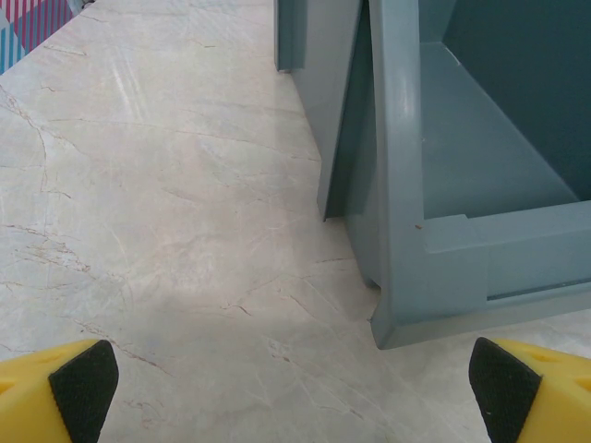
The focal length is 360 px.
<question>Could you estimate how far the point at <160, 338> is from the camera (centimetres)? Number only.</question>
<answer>15</answer>
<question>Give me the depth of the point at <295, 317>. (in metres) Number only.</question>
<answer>0.15</answer>
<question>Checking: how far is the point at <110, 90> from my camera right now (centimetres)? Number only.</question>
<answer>25</answer>
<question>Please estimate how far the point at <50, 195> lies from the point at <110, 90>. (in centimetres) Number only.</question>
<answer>10</answer>
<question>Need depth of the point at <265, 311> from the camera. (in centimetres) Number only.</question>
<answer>16</answer>
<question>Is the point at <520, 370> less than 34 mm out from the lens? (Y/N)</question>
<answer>N</answer>
